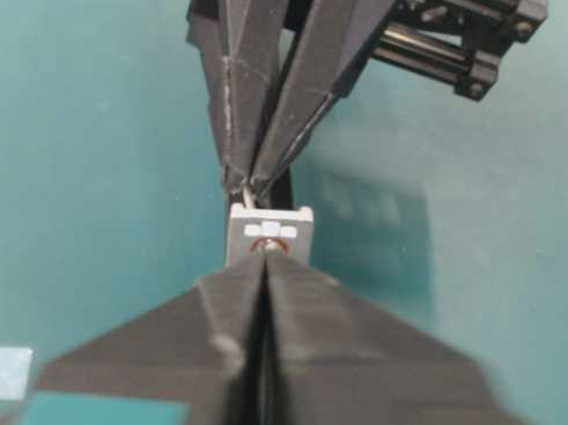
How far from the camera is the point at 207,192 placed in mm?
271

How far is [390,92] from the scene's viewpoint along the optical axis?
1.095 feet

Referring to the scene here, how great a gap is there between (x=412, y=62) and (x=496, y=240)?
0.268 feet

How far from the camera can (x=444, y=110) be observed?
1.076ft

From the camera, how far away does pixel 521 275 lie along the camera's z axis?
0.257 metres

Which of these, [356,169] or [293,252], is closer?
[293,252]

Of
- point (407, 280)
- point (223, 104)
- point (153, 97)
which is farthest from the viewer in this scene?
point (153, 97)

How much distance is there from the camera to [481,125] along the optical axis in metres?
0.322

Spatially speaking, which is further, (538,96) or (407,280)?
(538,96)

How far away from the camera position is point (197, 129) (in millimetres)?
298

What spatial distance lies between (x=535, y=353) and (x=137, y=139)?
16.3 centimetres

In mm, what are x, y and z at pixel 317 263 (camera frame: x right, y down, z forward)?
(11, 17, 251)

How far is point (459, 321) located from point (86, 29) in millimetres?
217

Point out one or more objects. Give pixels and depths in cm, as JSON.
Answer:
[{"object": "fitting", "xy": [272, 226], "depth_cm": 18.2}]

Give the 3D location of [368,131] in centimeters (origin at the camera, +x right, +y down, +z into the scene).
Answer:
(3.5, -3.3, 31.1)

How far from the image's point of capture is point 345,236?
0.861 feet

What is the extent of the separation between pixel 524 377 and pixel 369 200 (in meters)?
0.086

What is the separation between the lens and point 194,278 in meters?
0.238
